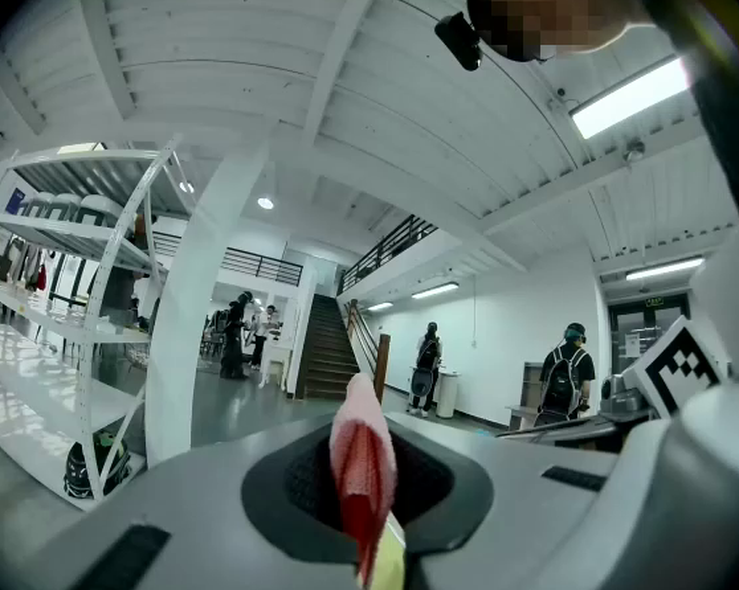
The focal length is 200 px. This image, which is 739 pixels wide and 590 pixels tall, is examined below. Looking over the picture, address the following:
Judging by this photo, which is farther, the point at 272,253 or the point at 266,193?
the point at 272,253

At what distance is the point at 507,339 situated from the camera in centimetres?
269.7

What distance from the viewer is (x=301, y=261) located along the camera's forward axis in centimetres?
669.7

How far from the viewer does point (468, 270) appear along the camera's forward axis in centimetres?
348.1

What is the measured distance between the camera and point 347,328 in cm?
529.9

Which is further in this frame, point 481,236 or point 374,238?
point 374,238

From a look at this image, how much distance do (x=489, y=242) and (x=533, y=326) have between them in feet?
4.532

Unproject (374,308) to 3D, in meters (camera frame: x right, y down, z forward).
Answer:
(0.139, 0.407, 5.847)

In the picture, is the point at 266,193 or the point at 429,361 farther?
the point at 266,193

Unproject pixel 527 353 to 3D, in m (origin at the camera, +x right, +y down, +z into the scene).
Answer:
(2.247, 0.789, 2.354)

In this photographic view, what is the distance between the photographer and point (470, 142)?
1362 mm

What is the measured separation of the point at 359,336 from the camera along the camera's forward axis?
4.674 metres

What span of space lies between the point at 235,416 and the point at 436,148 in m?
3.291

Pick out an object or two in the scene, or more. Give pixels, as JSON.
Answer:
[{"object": "pink cloth", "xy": [363, 468]}]

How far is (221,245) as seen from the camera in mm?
1141

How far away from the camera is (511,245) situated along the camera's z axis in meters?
2.432

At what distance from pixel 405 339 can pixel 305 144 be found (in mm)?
4367

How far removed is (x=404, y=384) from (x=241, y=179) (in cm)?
468.3
